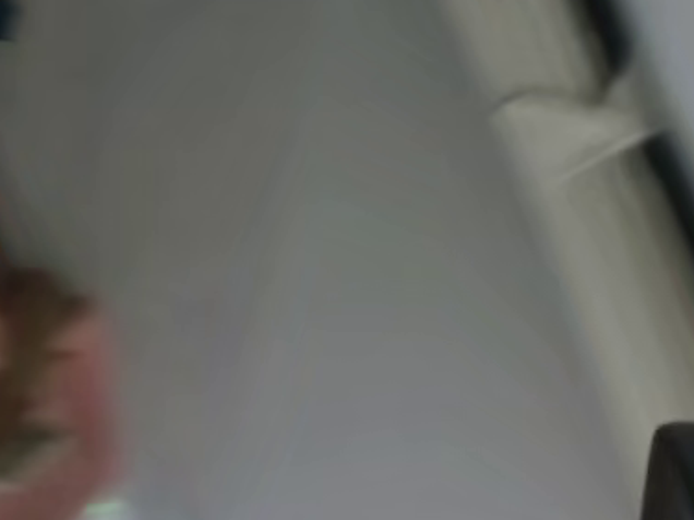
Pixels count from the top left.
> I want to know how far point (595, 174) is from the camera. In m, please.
1.139 metres.
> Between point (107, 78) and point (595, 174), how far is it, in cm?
60.9 centimetres.
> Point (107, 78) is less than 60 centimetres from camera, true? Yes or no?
No.
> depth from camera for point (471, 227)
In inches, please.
51.4 inches.
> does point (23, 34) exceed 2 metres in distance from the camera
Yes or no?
No.
